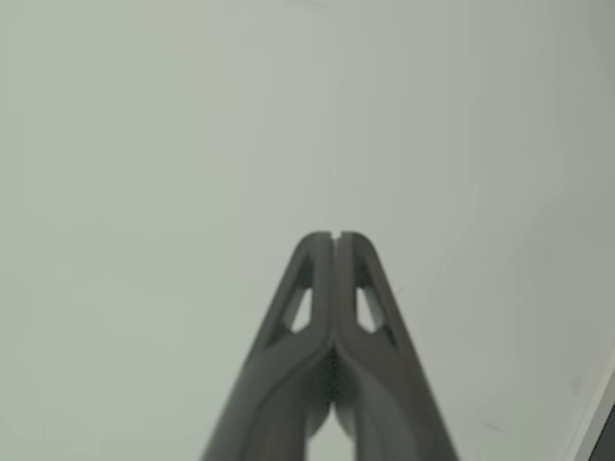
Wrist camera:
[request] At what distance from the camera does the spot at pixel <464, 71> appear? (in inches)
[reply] 21.9
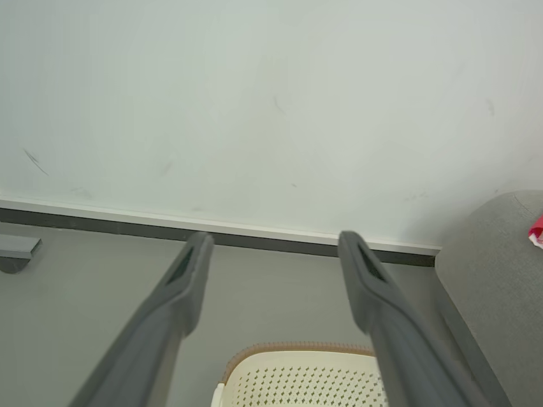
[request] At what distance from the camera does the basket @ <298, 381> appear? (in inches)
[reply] 18.5
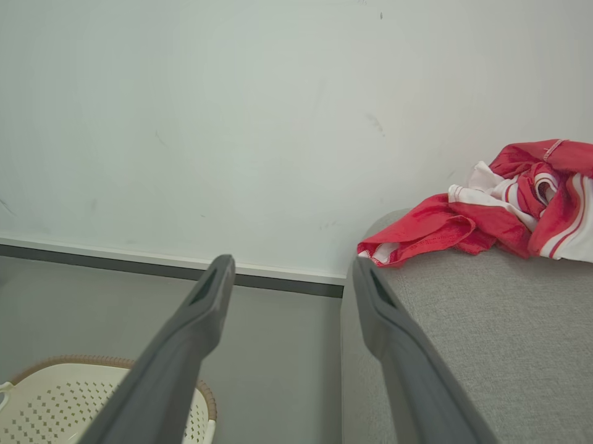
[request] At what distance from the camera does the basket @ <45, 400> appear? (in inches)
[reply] 15.8
